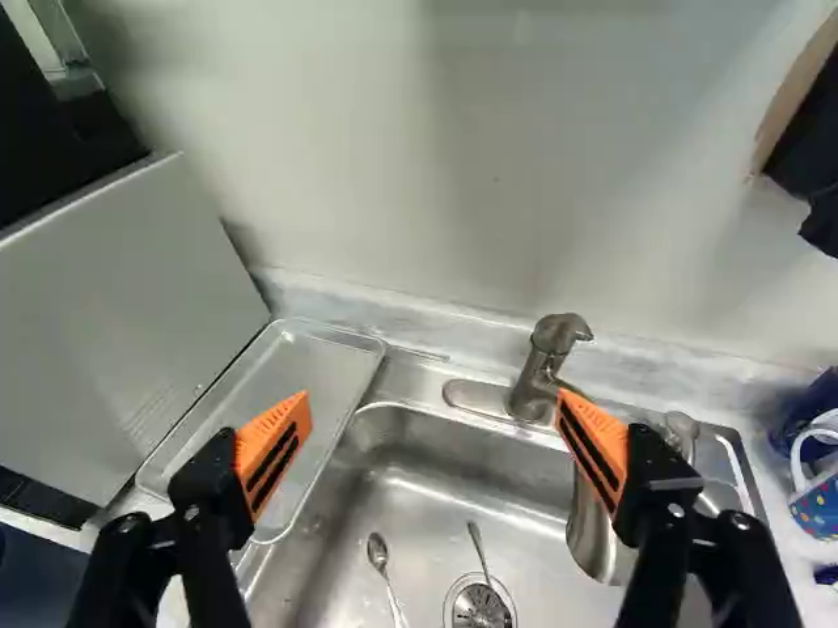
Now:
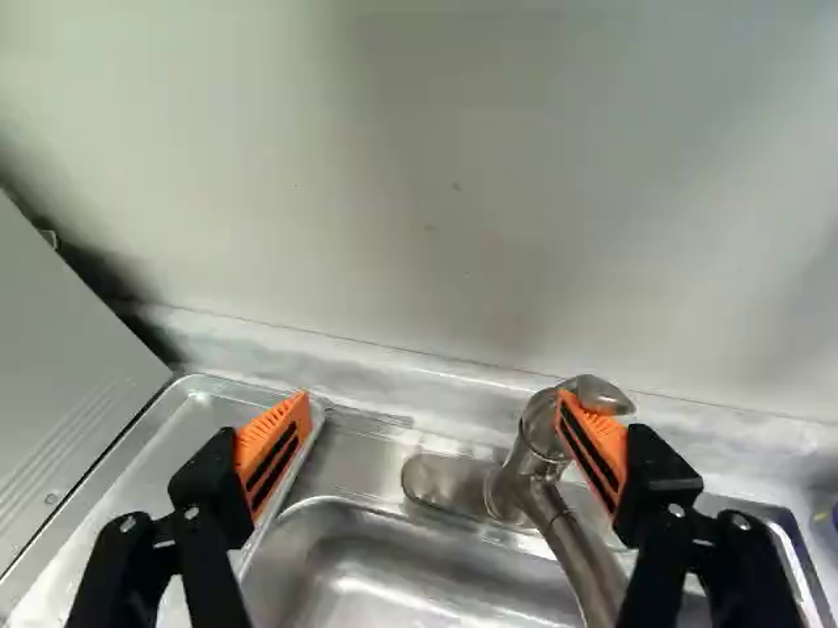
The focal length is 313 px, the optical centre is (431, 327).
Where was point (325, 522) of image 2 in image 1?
[385, 424]
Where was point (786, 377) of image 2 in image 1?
[722, 319]
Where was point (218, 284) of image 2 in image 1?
[313, 248]
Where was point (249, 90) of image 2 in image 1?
[371, 118]
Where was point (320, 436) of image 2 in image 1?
[380, 365]
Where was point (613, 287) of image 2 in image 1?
[597, 250]
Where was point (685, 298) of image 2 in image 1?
[645, 258]
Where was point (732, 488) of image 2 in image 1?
[689, 412]
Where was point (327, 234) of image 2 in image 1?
[404, 212]
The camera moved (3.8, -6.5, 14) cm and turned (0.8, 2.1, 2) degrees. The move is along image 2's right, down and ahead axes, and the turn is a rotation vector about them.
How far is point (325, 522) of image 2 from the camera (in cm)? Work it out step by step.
In image 1: (385, 424)
Lens distortion: small
Without the rotation = (385, 424) rotated by (-0.8, -2.1, -2) degrees = (377, 431)
Disparity in y = 431 - 522 = -91 px
Pixels from centre = 431 - 327 = 104 px
Depth = (focal length · move down - pixels from centre · move ahead) / disparity = (313 · (-6.5) - 104 · 14) / (-91) = (-2034.5 - 1456) / (-91) = -3490.5 / (-91) = 38.4 cm
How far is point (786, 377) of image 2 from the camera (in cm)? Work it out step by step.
In image 1: (722, 319)
Lens distortion: too large to triangulate
Estimated depth ≈ 28.6 cm
